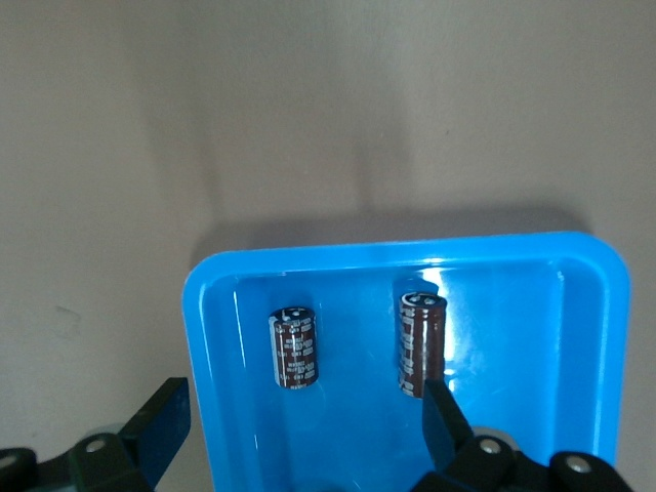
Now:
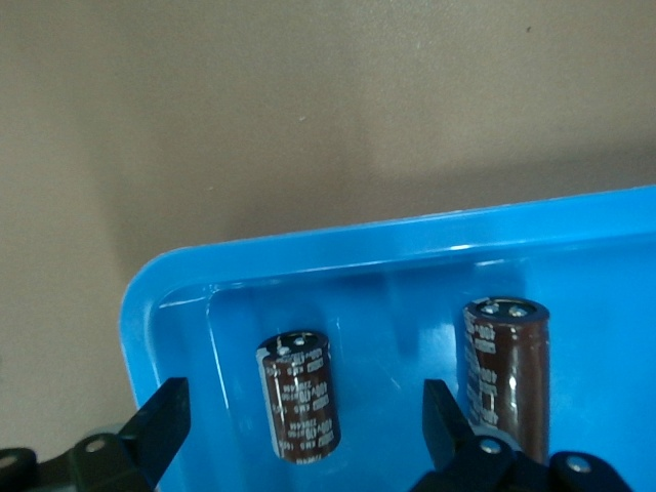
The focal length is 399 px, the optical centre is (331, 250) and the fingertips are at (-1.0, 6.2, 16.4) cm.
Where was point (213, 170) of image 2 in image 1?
[245, 200]
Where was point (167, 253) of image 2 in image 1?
[216, 254]
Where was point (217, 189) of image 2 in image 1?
[246, 212]
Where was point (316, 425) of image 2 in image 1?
[304, 365]
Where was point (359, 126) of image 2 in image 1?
[342, 180]
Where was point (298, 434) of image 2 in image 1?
[293, 369]
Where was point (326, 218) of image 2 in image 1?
[316, 236]
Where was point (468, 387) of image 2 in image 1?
[399, 347]
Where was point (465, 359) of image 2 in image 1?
[399, 329]
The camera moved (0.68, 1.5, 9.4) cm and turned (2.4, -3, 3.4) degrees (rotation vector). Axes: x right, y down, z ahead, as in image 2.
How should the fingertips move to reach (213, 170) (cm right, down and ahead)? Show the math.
In image 1: (245, 200)
Lens distortion: small
With the camera's turn undone = (245, 200) rotated by (-2.4, 3, -3.4) degrees = (265, 222)
Parallax in x = 265 − 213 = 52 px
Pixels from centre = 265 − 331 = -66 px
Depth = (focal length × move right − pixels from centre × move ahead) / parallax = (399 × 0.68 − (-66) × 9.4) / 52 = (271.32 − (-620.4)) / 52 = 891.72 / 52 = 17.1 cm
Right of the camera = (x − centre x) × depth / focal length = (213 − 331) × 17.1 / 399 = -5.1 cm
Down from the camera = (y − centre y) × depth / focal length = (170 − 250) × 17.1 / 399 = -3.4 cm
From the fingertips = (right, down, depth) − fingertips = (-5.1, -3.4, 17.1) − (-1.0, 6.2, 16.4) = (-4.1, -9.6, 0.7) cm
Between the fingers? no
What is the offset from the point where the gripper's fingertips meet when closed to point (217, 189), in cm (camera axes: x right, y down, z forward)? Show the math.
In image 1: (246, 212)
Lens distortion: small
With the camera's turn undone = (246, 212) rotated by (-2.4, 3, -3.4) degrees = (266, 234)
Parallax in x = 266 − 217 = 49 px
Pixels from centre = 266 − 331 = -65 px
Depth = (focal length × move right − pixels from centre × move ahead) / parallax = (399 × 0.68 − (-65) × 9.4) / 49 = (271.32 − (-611)) / 49 = 882.32 / 49 = 18.0 cm
Right of the camera = (x − centre x) × depth / focal length = (217 − 331) × 18.0 / 399 = -5.1 cm
Down from the camera = (y − centre y) × depth / focal length = (189 − 250) × 18.0 / 399 = -2.8 cm
From the fingertips = (right, down, depth) − fingertips = (-5.1, -2.8, 18.0) − (-1.0, 6.2, 16.4) = (-4.1, -9.0, 1.6) cm
Between the fingers? no
